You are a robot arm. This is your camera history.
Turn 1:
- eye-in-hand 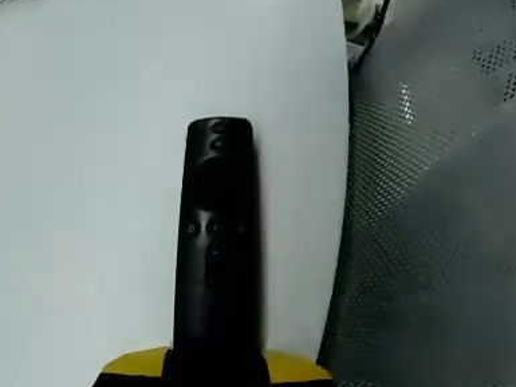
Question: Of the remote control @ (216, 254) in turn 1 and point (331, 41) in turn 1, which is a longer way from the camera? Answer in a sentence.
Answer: Between point (331, 41) in turn 1 and the remote control @ (216, 254) in turn 1, the one that lies farther from the camera is point (331, 41) in turn 1.

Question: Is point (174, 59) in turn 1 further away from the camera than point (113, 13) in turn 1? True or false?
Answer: False

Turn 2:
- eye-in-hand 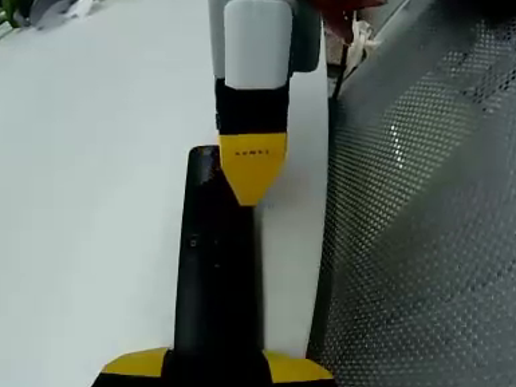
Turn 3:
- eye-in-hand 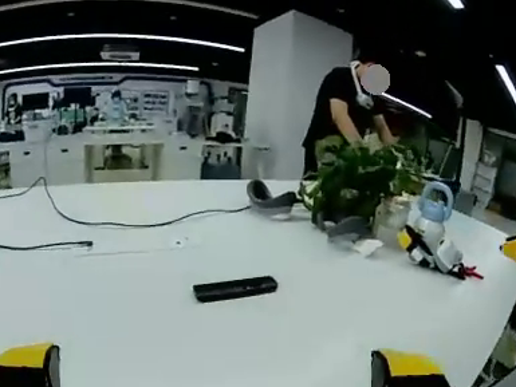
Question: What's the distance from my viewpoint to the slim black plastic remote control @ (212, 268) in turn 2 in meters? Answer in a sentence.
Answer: The slim black plastic remote control @ (212, 268) in turn 2 is at a depth of 0.133 m.

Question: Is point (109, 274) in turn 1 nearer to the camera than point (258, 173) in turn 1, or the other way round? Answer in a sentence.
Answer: Of point (258, 173) in turn 1 and point (109, 274) in turn 1, nearest the camera position is point (109, 274) in turn 1.

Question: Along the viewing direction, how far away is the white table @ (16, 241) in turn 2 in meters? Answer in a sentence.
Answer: Relative to the camera, the white table @ (16, 241) in turn 2 sits at a depth of 0.131 m.

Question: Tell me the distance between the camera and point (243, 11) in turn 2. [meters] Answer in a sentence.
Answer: Measured from the camera, point (243, 11) in turn 2 is 0.071 m away.

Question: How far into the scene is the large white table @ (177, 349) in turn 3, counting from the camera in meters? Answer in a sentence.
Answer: The camera depth at the large white table @ (177, 349) in turn 3 is 0.314 m.

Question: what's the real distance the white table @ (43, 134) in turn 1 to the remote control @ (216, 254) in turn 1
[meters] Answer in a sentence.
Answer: A string stretched from the white table @ (43, 134) in turn 1 to the remote control @ (216, 254) in turn 1 would measure 0.160 m.

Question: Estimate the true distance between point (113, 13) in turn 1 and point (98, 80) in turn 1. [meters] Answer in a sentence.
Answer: The estimated distance from point (98, 80) in turn 1 to point (113, 13) in turn 1 is 0.119 m.

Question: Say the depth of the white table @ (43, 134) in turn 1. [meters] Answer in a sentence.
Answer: Looking through the camera, the white table @ (43, 134) in turn 1 is about 0.158 m away.

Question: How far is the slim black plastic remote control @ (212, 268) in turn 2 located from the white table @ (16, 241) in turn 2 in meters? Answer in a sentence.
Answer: The actual distance between the slim black plastic remote control @ (212, 268) in turn 2 and the white table @ (16, 241) in turn 2 is close to 0.132 m.

